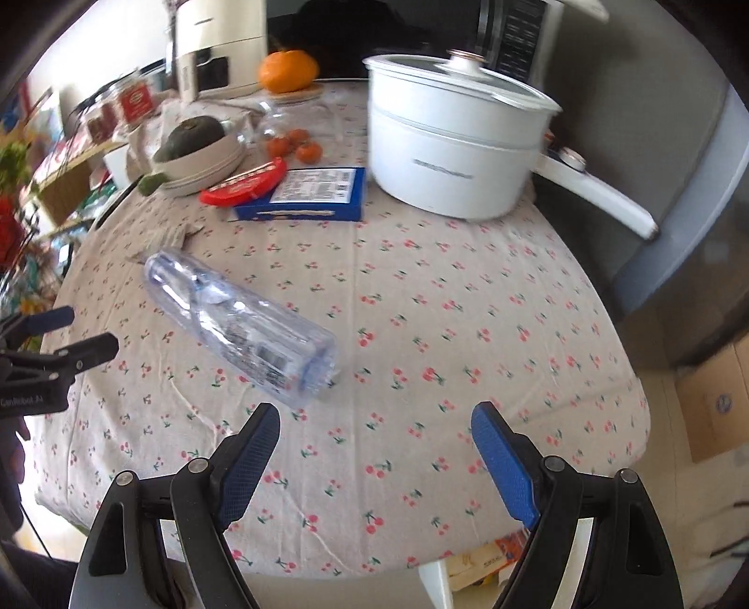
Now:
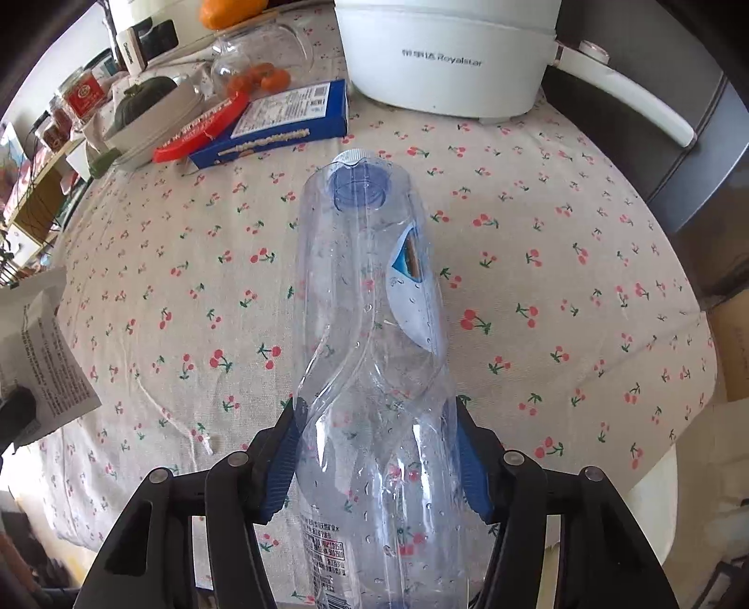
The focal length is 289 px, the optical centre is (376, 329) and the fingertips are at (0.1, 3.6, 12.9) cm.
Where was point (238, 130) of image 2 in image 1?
[276, 197]
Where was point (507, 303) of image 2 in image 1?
[457, 365]
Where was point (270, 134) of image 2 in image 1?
[303, 208]
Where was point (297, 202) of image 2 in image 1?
[318, 271]
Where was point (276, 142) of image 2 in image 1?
[306, 215]
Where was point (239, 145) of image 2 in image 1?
[276, 211]
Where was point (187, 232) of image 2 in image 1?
[227, 273]
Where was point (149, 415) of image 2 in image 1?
[177, 409]
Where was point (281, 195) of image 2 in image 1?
[306, 263]
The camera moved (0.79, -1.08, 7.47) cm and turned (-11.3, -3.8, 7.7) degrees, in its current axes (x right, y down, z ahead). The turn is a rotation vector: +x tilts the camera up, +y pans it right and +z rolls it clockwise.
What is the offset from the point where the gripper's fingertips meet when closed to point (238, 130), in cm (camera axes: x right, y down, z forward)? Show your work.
Same point in image 1: (276, 197)
Lens distortion: too large to triangulate
Depth by eye ≈ 20.1 cm
Right of the camera ≈ -13.0 cm
Down from the camera ≈ -18.7 cm
Offset = (right, down, depth) - fingertips = (-13.0, -18.7, 20.1) - (0.1, 3.6, 12.9) = (-13.1, -22.3, 7.2) cm
Is that point where the fingertips would close? no
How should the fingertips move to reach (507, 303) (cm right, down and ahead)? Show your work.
Same point in image 1: (457, 365)
Lens distortion: too large to triangulate
Depth by eye ≈ 15.7 cm
Right of the camera ≈ 7.7 cm
Down from the camera ≈ -1.6 cm
Offset = (right, down, depth) - fingertips = (7.7, -1.6, 15.7) - (0.1, 3.6, 12.9) = (7.6, -5.2, 2.8) cm
Is that point where the fingertips would close? no
